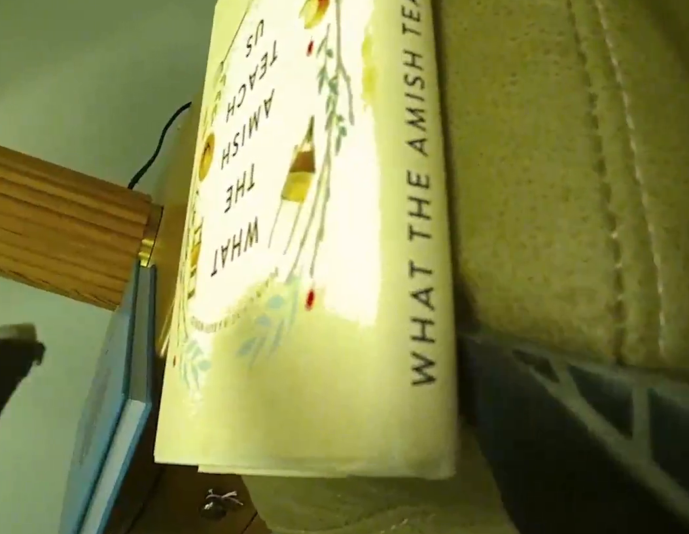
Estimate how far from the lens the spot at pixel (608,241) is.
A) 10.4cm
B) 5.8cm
A) 10.4cm
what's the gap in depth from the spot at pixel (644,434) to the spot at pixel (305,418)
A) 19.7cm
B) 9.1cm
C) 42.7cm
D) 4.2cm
D) 4.2cm
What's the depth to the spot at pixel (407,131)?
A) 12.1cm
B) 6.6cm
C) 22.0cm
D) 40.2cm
A) 12.1cm
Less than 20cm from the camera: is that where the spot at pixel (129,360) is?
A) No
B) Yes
A) No
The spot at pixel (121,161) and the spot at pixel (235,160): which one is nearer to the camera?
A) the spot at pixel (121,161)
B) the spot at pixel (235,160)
B) the spot at pixel (235,160)
